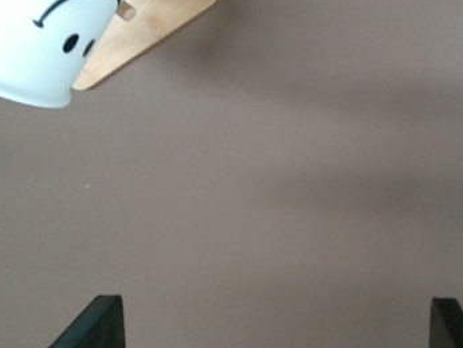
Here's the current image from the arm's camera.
Relative to the gripper, how far over to the left or right is the white cup at pixel 15,35? Answer in cm. Count right as positive.
-10

Find the gripper-frame vertical offset from the pointing axis to the white cup at pixel 15,35. Answer in cm. Use signs: + is up.
+9

how far forward must the claw go to be level with the white cup at pixel 15,35
Answer in cm.
4

